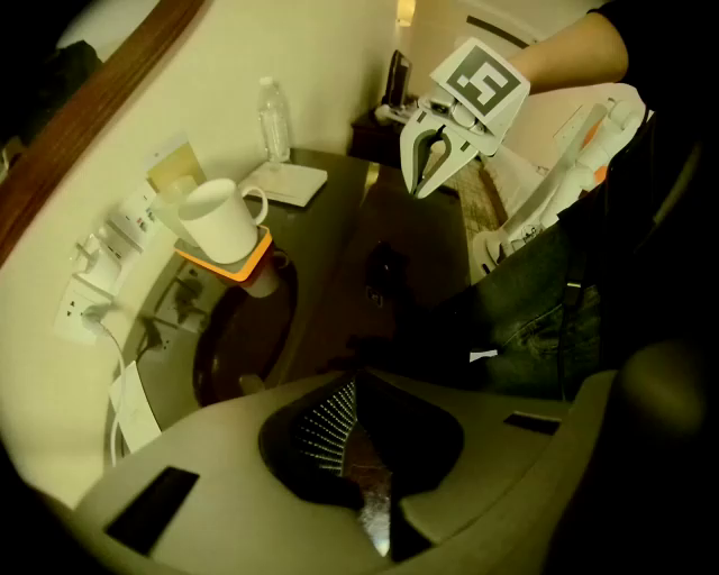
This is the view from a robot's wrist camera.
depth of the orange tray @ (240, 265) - 22 cm
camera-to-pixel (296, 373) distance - 19 cm
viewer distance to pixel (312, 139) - 57 cm
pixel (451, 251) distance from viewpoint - 30 cm
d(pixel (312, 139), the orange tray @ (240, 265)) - 68 cm
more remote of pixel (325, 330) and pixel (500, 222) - Pixel (500, 222)
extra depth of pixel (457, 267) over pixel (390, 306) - 4 cm
